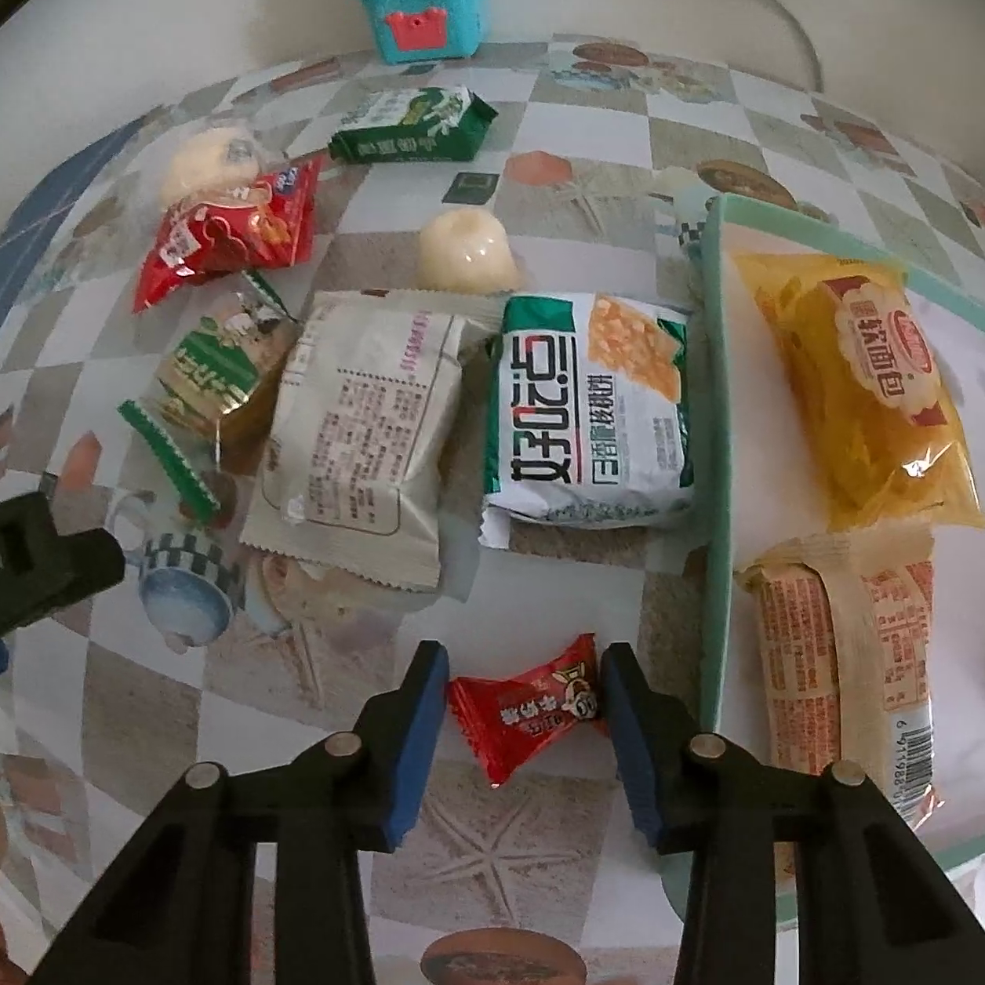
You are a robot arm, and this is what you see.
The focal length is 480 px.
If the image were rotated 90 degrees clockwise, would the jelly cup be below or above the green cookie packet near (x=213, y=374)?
below
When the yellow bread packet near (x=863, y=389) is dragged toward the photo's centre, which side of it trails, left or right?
right
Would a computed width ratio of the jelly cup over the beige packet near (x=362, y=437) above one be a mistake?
yes
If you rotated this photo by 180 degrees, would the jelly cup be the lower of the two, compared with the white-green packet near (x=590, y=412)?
yes
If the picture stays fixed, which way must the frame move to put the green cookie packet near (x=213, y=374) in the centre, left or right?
left
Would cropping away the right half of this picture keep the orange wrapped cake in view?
no
